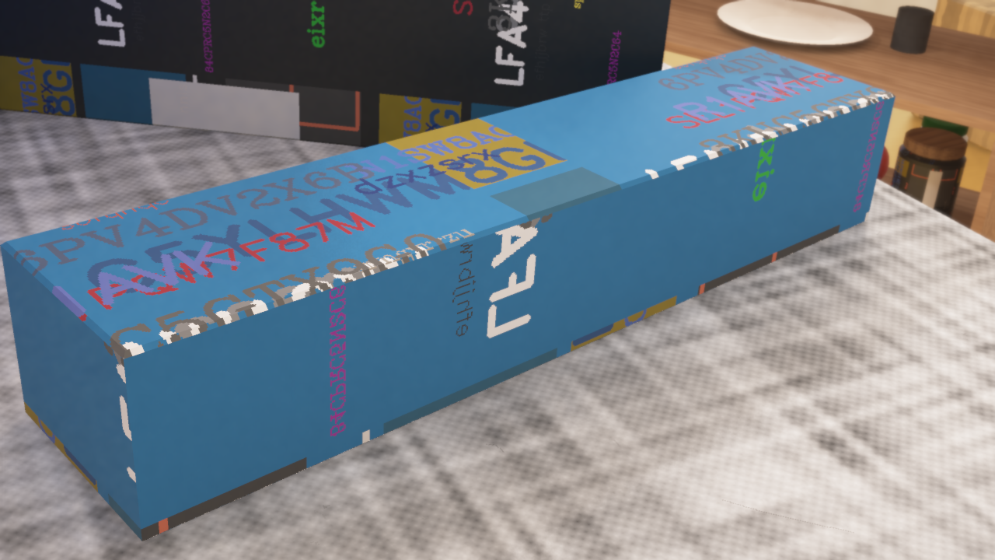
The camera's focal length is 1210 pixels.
Operator: Hey, which is nearer the camera, the spot at x=535, y=80 or the box at x=417, y=271?
A. the box at x=417, y=271
B. the spot at x=535, y=80
Robot: A. the box at x=417, y=271
Operator: Tell me the distance from the viewpoint to the spot at x=57, y=400.
A. 20.6 centimeters
B. 31.0 centimeters
Robot: A. 20.6 centimeters
Operator: How far off is the spot at x=530, y=316 from whoever took this picture?
A. 23.9 centimeters
B. 12.2 centimeters
Robot: A. 23.9 centimeters
